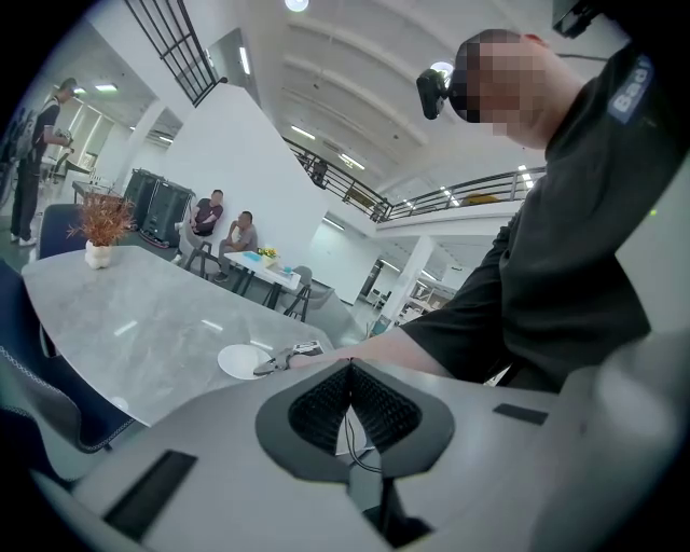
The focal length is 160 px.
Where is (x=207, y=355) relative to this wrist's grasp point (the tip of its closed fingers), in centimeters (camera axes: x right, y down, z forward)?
(-37.8, 15.2, 21.5)

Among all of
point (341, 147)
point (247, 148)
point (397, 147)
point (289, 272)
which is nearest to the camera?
point (289, 272)

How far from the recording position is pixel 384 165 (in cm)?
619.8

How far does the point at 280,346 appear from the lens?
0.55 meters

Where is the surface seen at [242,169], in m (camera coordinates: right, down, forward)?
(-2.021, -2.065, 2.443)

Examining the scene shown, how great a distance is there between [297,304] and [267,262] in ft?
1.75

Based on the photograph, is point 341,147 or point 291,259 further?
point 341,147

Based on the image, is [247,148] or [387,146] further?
[387,146]

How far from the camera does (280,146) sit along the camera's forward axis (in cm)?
260.1

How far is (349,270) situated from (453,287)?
164.80 inches

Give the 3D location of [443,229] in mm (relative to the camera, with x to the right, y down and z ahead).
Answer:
(1637, -833, 2489)

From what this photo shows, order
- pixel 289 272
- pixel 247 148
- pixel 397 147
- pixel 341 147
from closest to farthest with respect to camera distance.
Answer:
pixel 289 272
pixel 247 148
pixel 397 147
pixel 341 147

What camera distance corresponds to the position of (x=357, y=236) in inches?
231.51

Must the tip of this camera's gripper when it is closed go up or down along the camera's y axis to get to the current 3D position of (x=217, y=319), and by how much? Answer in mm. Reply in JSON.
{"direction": "down", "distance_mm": 96}

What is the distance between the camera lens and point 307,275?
8.184 ft

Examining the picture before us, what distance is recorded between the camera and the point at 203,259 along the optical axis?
1256 mm

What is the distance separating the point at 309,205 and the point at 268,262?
77.35 inches

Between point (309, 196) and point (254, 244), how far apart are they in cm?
147.5

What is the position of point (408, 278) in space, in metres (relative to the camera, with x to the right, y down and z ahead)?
(1.098, 0.019, 2.865)

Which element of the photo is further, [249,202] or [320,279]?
[320,279]

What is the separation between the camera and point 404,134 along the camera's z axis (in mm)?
4185

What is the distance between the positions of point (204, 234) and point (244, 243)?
0.78 meters

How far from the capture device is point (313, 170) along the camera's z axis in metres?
4.45

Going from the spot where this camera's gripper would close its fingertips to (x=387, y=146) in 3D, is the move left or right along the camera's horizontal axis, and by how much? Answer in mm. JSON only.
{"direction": "right", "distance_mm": 1489}

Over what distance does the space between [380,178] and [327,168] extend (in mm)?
3309

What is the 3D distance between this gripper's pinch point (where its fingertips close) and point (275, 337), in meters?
0.58

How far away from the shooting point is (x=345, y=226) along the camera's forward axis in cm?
571.2
